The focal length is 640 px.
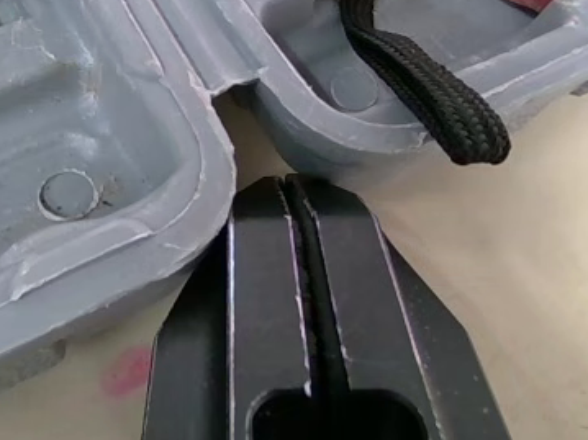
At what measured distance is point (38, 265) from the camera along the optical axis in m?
0.068

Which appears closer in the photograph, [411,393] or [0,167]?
[411,393]

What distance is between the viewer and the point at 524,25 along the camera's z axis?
0.373 feet

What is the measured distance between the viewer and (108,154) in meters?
0.091

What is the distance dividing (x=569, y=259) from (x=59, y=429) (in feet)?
0.272

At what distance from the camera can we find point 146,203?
2.91 inches

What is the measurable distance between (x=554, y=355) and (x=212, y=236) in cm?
5.9

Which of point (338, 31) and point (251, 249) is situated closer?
point (251, 249)

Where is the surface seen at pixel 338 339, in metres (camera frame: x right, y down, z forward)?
(0.004, 0.011, 0.064)

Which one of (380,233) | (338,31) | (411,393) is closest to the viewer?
(411,393)

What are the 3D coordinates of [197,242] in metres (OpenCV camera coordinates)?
(-0.011, 0.003, 0.075)

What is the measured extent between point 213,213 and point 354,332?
0.023m

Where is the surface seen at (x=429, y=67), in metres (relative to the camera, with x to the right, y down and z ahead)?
(0.018, -0.020, 0.085)

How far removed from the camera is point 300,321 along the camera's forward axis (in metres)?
0.065

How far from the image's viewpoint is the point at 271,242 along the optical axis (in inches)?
3.02

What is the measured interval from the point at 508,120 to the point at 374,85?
0.79 inches

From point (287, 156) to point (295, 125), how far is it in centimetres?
1.0

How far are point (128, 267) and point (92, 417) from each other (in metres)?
0.025

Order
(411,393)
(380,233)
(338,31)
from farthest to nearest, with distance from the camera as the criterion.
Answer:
1. (338,31)
2. (380,233)
3. (411,393)

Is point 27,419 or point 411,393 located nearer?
point 411,393

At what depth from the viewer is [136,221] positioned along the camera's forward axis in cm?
7.2

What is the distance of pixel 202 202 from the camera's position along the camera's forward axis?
0.249 feet

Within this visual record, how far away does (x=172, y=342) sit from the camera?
0.215 feet
